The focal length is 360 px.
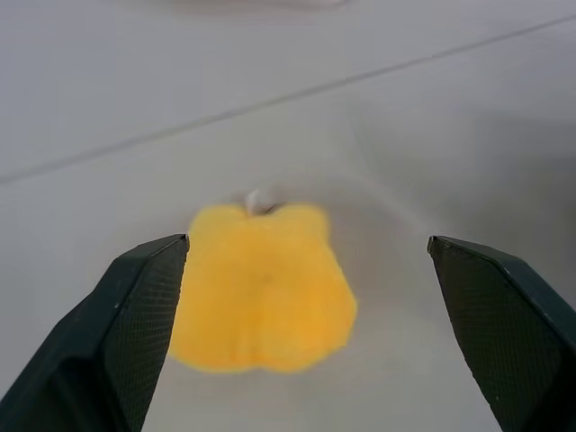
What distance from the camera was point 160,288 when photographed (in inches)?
3.19

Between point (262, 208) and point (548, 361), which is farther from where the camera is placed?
point (262, 208)

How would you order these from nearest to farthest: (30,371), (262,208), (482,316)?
(30,371)
(482,316)
(262,208)

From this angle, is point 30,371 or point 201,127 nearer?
point 30,371

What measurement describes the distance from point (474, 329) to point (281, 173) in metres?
0.147

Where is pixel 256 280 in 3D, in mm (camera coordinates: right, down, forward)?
(-12, 25, 142)

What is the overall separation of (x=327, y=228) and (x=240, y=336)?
7.6 centimetres

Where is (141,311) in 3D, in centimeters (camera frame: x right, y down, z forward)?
(-2.8, 1.9, 6.9)

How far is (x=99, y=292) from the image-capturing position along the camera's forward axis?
65mm

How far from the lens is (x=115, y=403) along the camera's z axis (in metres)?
0.060

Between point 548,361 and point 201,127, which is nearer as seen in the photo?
point 548,361

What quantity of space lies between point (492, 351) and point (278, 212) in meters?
0.124

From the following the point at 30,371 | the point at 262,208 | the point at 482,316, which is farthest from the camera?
the point at 262,208

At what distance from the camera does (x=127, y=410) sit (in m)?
0.064

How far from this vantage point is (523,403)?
0.065 m

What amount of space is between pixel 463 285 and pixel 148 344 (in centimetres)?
7.3

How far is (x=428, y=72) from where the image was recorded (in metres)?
0.232

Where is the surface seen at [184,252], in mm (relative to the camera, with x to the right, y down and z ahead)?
(-29, 10, 101)

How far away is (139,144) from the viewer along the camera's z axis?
0.235m

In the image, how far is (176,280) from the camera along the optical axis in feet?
0.313

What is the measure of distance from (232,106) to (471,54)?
0.162 metres

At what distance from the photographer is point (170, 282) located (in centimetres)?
8.9

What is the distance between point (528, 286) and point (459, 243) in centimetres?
2.4
